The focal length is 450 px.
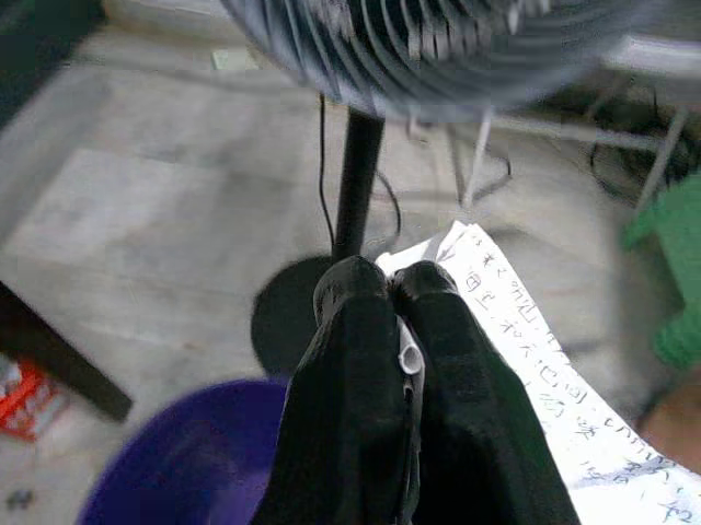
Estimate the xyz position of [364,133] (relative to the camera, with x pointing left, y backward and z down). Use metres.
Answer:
(-0.013, -0.442, -0.125)

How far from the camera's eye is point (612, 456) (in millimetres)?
102

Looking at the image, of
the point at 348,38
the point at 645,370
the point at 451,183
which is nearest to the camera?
the point at 348,38

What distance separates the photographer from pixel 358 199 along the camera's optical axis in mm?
525

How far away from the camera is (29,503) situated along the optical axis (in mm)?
616

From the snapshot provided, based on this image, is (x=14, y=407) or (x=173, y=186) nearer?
(x=14, y=407)

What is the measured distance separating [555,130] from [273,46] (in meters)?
0.845

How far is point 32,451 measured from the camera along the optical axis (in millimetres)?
644

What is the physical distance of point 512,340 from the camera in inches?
4.34

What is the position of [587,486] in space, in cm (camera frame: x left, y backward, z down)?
(-5.1, -9.4, 4.9)

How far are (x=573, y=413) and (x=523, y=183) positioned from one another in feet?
3.418

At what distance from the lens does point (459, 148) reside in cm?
109.7

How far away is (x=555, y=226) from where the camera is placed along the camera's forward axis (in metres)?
0.997

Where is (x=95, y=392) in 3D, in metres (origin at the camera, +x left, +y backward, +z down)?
(0.342, -0.586, 0.179)

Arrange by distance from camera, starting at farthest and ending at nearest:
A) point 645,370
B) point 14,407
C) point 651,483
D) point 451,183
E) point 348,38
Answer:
1. point 451,183
2. point 645,370
3. point 14,407
4. point 348,38
5. point 651,483

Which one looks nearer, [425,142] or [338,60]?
[338,60]

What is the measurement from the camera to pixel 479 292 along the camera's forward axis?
0.370 feet

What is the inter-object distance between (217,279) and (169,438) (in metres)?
0.422

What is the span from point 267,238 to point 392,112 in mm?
642

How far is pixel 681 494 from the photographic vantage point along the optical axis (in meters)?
0.095

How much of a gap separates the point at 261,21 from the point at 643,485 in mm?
253

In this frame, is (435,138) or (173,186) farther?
(435,138)
